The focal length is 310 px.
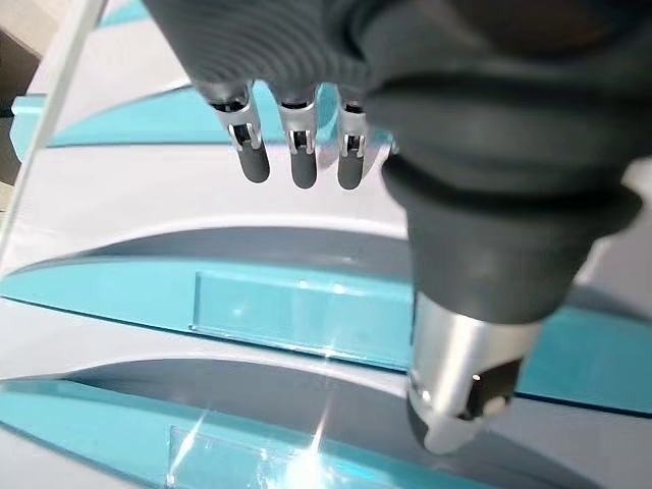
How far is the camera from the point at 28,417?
0.438 feet

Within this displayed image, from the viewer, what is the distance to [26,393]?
13.7 cm

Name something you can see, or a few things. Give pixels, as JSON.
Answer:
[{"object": "clear handle plate", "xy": [296, 311]}]

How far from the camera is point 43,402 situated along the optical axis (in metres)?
0.13
